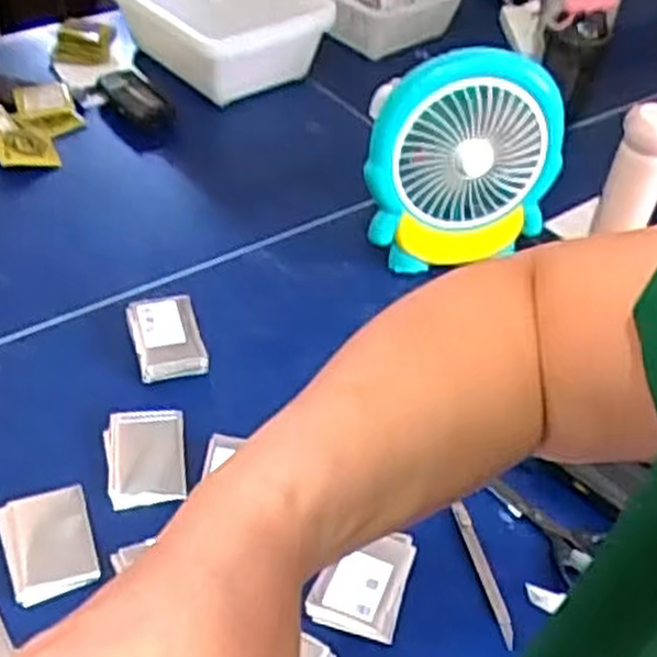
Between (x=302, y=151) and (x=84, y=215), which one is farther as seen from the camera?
(x=302, y=151)

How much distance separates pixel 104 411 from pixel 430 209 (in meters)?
0.470

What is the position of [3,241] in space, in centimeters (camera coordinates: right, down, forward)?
(-44.9, -12.1, 117.8)

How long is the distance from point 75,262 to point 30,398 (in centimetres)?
24.4

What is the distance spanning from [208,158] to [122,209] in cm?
22.6

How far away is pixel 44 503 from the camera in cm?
80.7

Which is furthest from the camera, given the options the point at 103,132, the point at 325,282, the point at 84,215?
the point at 103,132

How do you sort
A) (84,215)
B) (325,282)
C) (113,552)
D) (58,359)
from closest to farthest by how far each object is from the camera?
(113,552)
(58,359)
(325,282)
(84,215)

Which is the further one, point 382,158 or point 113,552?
point 382,158

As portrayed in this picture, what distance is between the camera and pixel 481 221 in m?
1.122

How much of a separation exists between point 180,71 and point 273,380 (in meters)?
0.739

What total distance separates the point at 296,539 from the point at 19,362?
0.865 meters

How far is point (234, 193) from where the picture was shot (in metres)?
1.310

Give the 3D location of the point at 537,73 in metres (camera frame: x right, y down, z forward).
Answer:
(0.241, -0.296, 1.042)

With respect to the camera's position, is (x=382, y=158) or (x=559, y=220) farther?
(x=559, y=220)

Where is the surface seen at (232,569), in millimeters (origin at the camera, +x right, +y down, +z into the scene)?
(-24, 59, 210)

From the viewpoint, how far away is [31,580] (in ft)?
2.523

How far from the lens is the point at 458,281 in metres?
0.373

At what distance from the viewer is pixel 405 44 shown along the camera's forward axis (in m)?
1.693

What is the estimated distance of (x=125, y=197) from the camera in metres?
1.258

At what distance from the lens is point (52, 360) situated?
101.3cm

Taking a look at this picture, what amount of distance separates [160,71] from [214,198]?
40.1cm

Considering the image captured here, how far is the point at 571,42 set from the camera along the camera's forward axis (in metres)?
1.367
